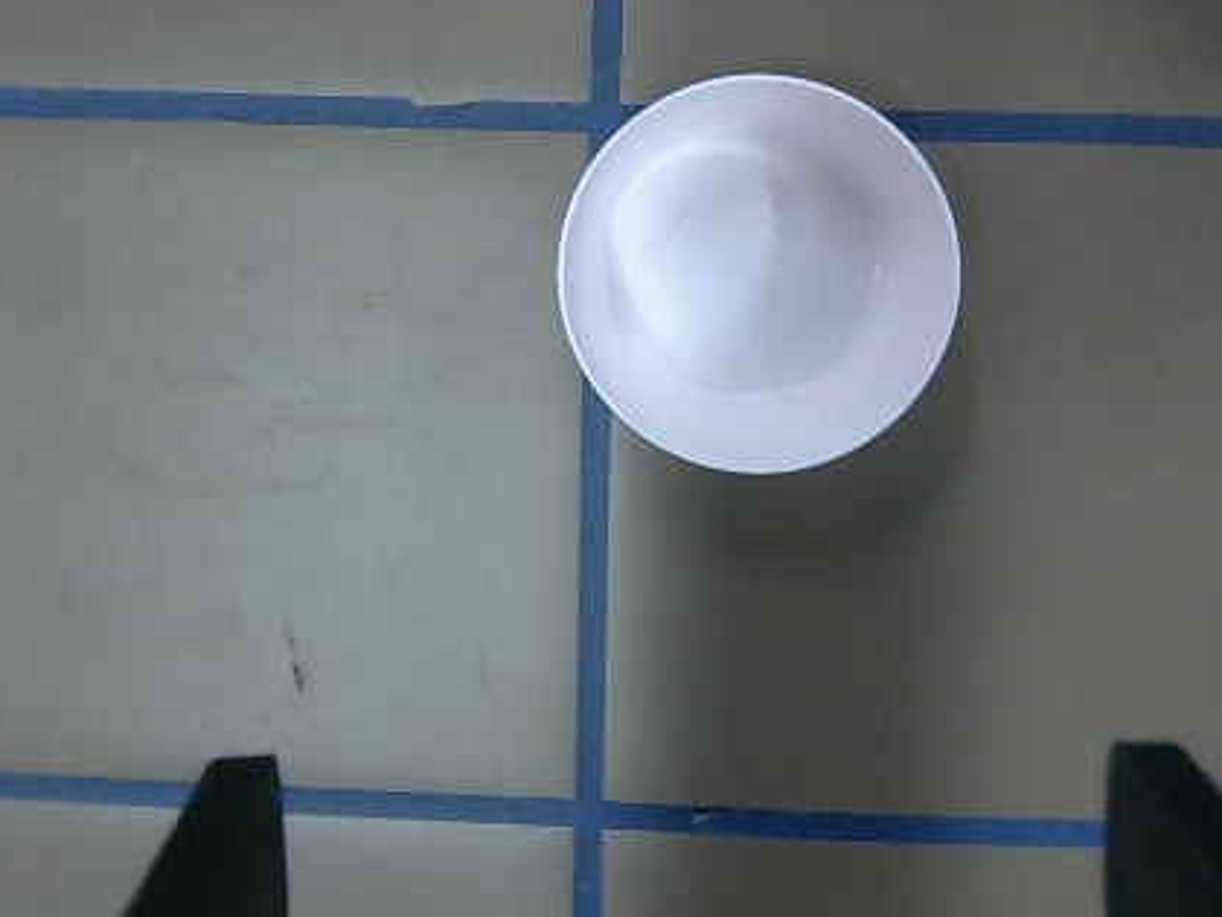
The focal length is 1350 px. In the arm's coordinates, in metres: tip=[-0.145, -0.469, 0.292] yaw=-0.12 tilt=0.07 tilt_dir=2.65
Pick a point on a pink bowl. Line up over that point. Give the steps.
Pink bowl: pixel (757, 269)
Going straight down, the gripper lands at: (674, 399)
Error right in the picture ≈ 0.028 m
Error up in the picture ≈ 0.041 m
Picture right, in the arm's axes = (cos(yaw), sin(yaw)) = (cos(-0.12), sin(-0.12)) = (0.993, -0.120)
Picture up, in the arm's axes = (-sin(yaw), cos(yaw)) = (0.120, 0.993)
Move = error right × picture right + error up × picture up = 0.028 × (0.993, -0.120) + 0.041 × (0.120, 0.993) = (0.033, 0.037) m
New position = tip + move = (-0.145, -0.469) + (0.033, 0.037) = (-0.112, -0.432) m
Distance to move = √(0.033² + 0.037²) = 0.050 m
Lined up already (within 0.02 m)? 0.050 ≥ 0.02, so no
